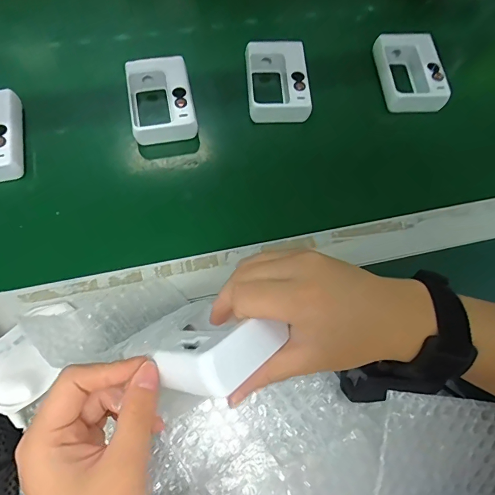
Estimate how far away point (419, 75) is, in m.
0.433
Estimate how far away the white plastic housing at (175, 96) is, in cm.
41.2
